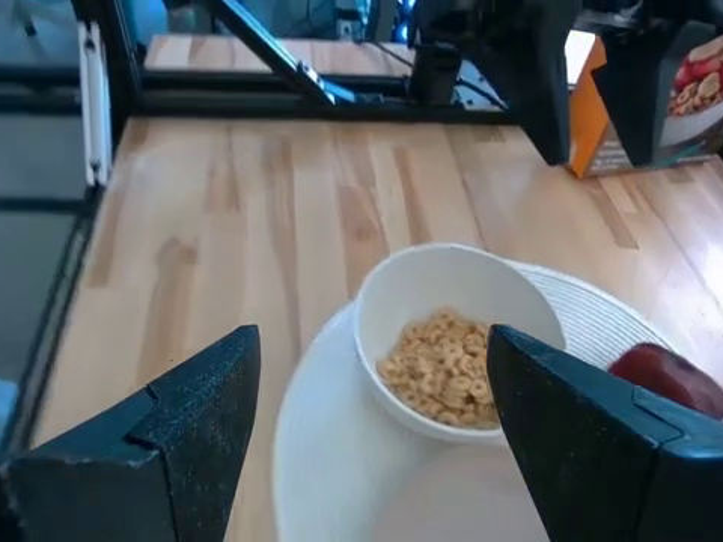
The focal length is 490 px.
- Measure how far the surface at (476,506) and the surface at (321,518) are from each other. Report lengths in inches.
- 4.2 inches.
- Tell me the distance from the viewpoint to the surface at (582,325). Report lengths in inches.
- 17.4 inches.
- Would you say the surface at (321,518) sits under 7 inches away from the camera?
- No.
- Along the viewing direction, how far away is the surface at (717,336)? Report lengths in inches.
- 17.9 inches.
- Find the distance between the surface at (717,336) and the surface at (213,151). Report lengths in inches.
- 20.9 inches.
- Which of the two, the surface at (476,506) or the surface at (597,243), is further from the camera?
- The surface at (597,243).
- What's the as-the-crow-flies distance from the surface at (140,97) to the surface at (582,325)? Report lengths in inches.
- 20.4 inches.
- I want to know how far the surface at (140,97) is from the camera. Report lengths in inches.
- 21.2 inches.
